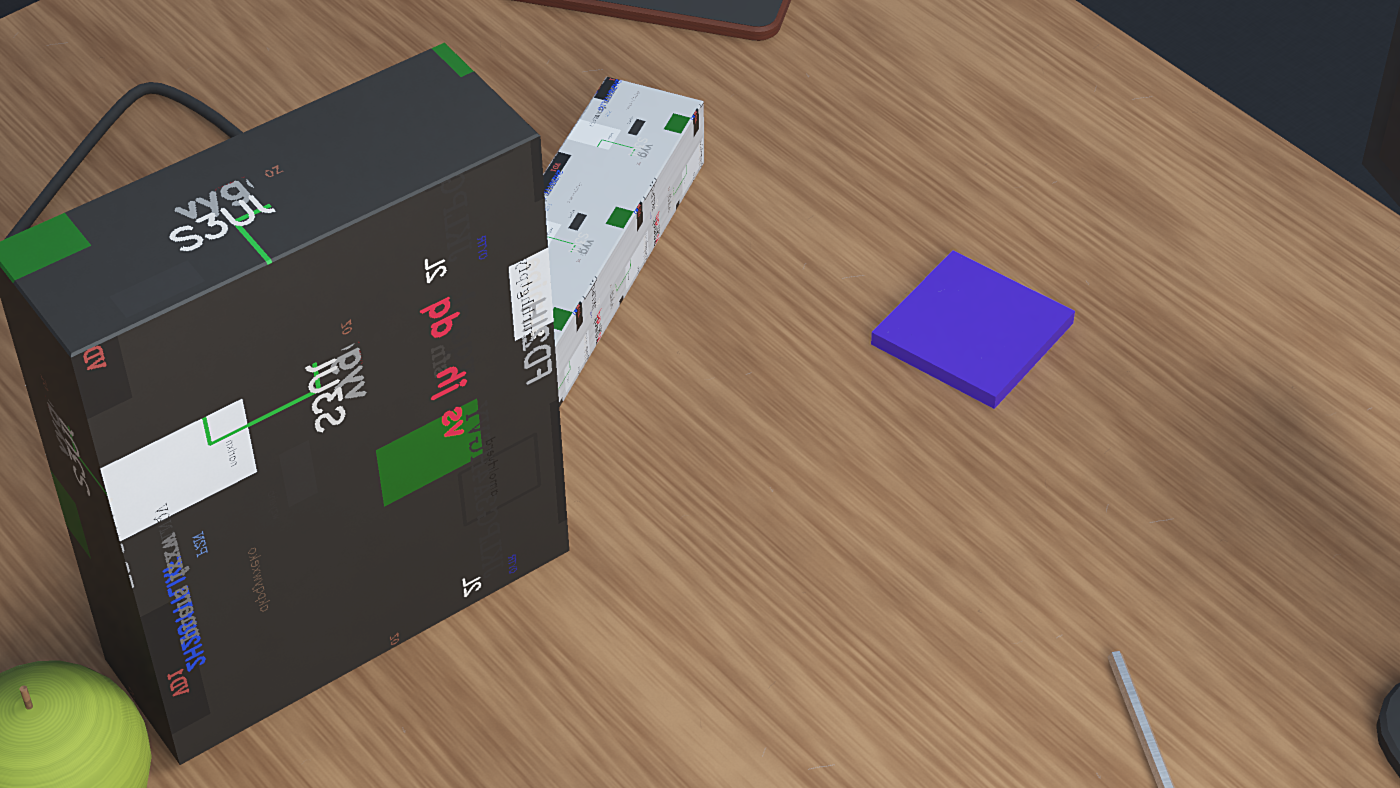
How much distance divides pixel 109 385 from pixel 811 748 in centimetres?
29.3

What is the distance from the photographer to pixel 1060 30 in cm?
121.0

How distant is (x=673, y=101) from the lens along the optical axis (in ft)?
3.680

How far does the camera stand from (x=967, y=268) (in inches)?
43.02

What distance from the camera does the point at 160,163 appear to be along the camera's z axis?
1.152m

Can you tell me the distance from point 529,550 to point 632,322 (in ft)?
0.456

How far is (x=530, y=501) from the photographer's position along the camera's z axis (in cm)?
96.4

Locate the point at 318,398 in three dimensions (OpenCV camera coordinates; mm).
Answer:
(-126, 1, 856)

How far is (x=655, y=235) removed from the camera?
111.0 cm

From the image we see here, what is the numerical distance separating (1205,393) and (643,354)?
0.229 m

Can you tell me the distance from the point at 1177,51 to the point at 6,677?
1592mm

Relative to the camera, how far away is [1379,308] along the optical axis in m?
1.085

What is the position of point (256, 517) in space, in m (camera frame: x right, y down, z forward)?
(-0.149, 0.041, 0.874)

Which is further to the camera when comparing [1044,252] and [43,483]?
[1044,252]

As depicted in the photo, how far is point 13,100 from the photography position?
46.54 inches

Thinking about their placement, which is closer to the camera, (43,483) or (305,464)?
(305,464)

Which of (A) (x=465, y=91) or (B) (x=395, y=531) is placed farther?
(B) (x=395, y=531)
